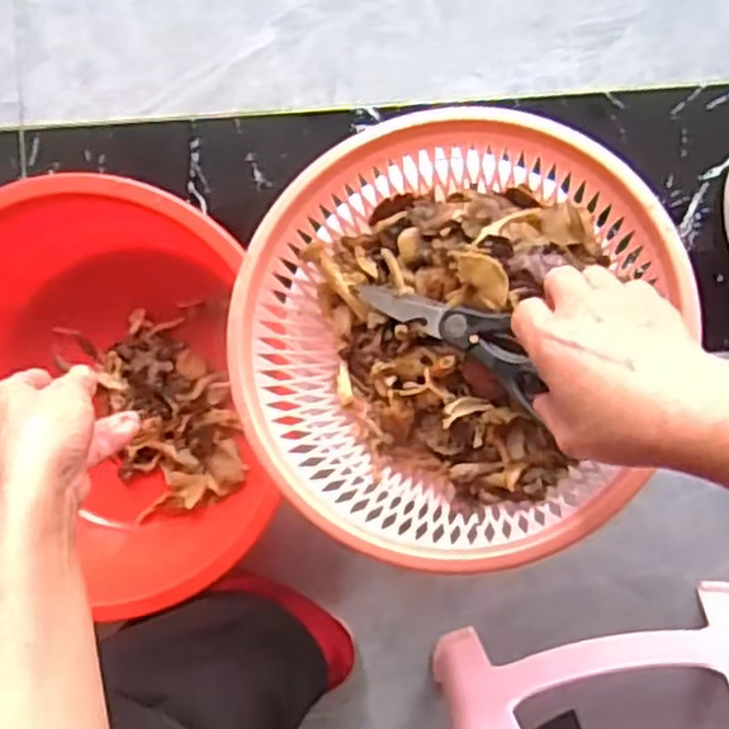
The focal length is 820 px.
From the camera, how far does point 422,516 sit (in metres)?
0.556

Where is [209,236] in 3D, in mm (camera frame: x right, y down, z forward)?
(-129, -107, 685)

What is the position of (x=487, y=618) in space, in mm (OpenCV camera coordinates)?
(122, 251, 809)

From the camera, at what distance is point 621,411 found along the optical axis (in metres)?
0.368

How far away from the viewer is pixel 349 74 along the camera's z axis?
787mm

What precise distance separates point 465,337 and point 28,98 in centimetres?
55.6

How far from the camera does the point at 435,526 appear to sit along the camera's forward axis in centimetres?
53.5

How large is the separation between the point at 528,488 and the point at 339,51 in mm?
474

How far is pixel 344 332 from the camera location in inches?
23.56

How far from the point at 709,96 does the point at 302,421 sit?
0.487m

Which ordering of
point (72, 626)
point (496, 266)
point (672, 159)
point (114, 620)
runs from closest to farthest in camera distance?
point (72, 626) → point (496, 266) → point (114, 620) → point (672, 159)

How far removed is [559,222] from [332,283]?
16.0 cm

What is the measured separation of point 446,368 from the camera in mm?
552

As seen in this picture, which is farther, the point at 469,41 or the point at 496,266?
the point at 469,41

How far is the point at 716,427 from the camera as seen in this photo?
0.341 metres

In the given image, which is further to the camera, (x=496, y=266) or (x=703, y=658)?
(x=703, y=658)

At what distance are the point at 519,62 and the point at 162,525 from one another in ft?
1.856

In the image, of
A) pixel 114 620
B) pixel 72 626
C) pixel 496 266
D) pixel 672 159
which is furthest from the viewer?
pixel 672 159

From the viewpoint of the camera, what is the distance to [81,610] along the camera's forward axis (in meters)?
0.406

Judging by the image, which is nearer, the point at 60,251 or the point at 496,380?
the point at 496,380

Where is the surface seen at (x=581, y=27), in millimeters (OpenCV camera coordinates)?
(202, -314, 765)

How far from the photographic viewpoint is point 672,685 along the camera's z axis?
78.1 cm

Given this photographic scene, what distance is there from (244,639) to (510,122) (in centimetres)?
40.5
